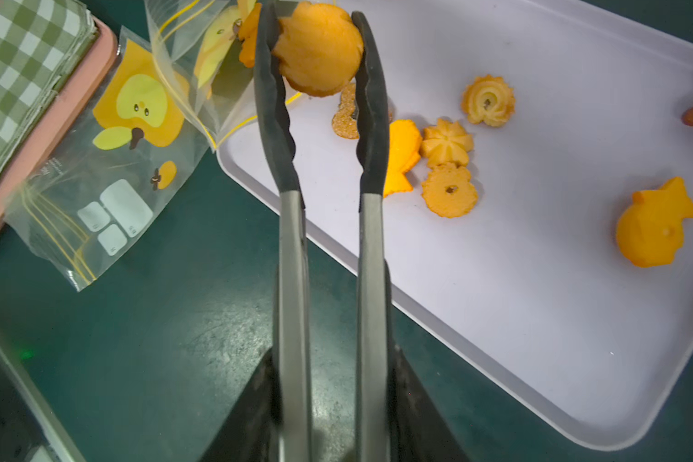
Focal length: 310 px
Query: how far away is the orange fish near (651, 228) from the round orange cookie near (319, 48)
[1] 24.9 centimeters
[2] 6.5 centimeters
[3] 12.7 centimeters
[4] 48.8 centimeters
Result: 1
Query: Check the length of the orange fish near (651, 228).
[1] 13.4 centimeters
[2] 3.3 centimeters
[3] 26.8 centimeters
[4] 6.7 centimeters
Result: 4
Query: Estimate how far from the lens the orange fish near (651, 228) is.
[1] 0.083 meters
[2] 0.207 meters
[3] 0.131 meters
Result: 2
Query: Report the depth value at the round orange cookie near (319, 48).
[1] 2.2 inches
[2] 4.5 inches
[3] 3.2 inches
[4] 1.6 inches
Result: 2
